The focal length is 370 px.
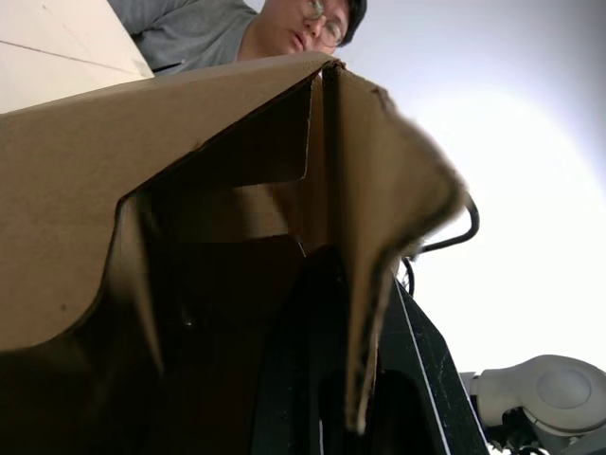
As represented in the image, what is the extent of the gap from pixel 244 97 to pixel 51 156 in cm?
3.4

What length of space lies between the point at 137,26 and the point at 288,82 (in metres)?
0.988

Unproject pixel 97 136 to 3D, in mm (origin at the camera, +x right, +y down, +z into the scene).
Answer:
(-34, -15, 61)

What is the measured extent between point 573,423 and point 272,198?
299 millimetres

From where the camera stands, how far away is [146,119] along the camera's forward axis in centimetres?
6.1

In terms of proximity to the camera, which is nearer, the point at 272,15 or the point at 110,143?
the point at 110,143

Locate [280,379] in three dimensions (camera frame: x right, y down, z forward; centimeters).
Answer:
(-0.4, 2.5, 6.1)

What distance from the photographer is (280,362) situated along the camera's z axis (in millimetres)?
63

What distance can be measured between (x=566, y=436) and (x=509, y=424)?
0.037m

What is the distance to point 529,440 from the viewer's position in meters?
0.284

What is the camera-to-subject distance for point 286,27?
0.890m

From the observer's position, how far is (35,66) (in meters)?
0.283

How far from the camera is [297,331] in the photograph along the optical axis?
0.218 feet

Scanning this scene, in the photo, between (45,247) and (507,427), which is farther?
(507,427)

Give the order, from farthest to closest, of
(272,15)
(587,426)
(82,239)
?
1. (272,15)
2. (587,426)
3. (82,239)

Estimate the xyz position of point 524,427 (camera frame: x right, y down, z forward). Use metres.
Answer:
(0.172, 0.156, 0.286)

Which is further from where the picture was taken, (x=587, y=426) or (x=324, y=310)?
(x=587, y=426)

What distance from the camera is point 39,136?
63mm

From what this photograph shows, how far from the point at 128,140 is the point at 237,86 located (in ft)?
0.065

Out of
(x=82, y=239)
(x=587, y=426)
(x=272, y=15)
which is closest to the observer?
(x=82, y=239)

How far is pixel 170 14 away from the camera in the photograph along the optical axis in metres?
0.862

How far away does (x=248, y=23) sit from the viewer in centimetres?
90.7

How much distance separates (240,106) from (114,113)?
0.022 m
